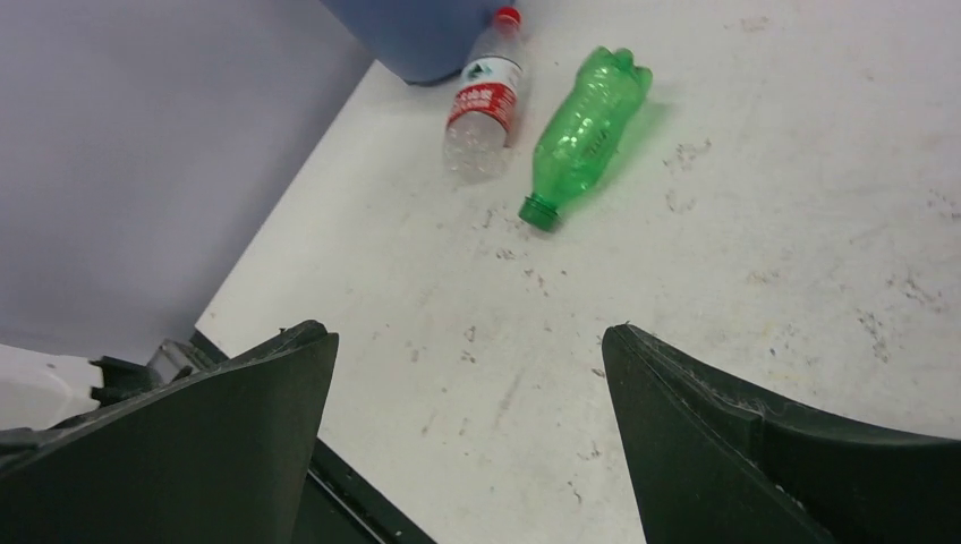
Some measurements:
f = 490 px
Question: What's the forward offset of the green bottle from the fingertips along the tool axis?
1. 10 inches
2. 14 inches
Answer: 1.

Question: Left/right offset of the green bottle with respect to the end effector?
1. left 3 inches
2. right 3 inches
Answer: 2.

